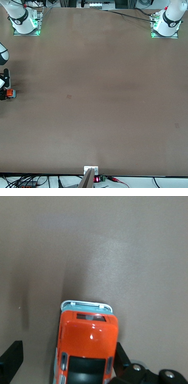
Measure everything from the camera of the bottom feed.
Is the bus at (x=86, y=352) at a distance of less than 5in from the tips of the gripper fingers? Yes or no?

Yes

